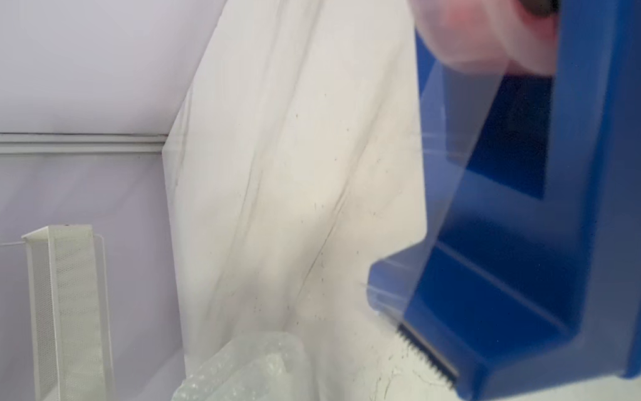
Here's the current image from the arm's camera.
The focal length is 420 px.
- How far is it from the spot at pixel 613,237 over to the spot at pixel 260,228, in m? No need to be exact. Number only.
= 0.32
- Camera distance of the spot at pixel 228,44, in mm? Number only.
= 442
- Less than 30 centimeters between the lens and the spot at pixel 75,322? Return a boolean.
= false
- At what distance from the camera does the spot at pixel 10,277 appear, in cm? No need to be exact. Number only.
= 72
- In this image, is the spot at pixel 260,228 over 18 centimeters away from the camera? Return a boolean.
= true
